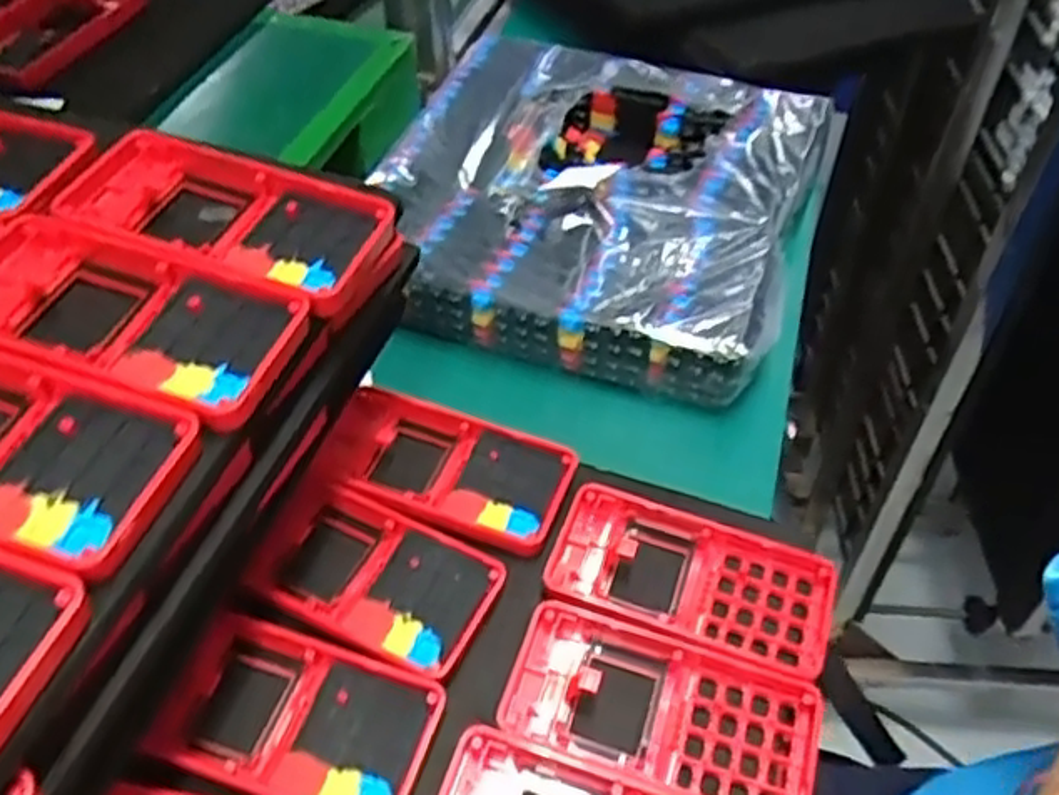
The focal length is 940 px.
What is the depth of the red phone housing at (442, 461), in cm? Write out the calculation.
Edges: (335, 430), (560, 505)
Physical size ≈ 11.5 cm
Size in the image = √((560 - 335)² + (505 - 430)²) = 237 px
Distance = focal length × physical size / size in the image = 940 × 11.5 / 237 = 45.6 cm
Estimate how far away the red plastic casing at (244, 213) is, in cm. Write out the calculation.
Edges: (98, 155), (374, 264)
Physical size ≈ 11.8 cm
Size in the image = √((374 - 98)² + (264 - 155)²) = 297 px
Distance = focal length × physical size / size in the image = 940 × 11.8 / 297 = 37.3 cm
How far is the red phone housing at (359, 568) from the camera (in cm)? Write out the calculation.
Edges: (272, 528), (478, 626)
Physical size ≈ 10.1 cm
Size in the image = √((478 - 272)² + (626 - 528)²) = 228 px
Distance = focal length × physical size / size in the image = 940 × 10.1 / 228 = 41.6 cm
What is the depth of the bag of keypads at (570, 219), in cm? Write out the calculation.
Edges: (365, 181), (781, 287)
Physical size ≈ 28.9 cm
Size in the image = √((781 - 365)² + (287 - 181)²) = 429 px
Distance = focal length × physical size / size in the image = 940 × 28.9 / 429 = 63.3 cm
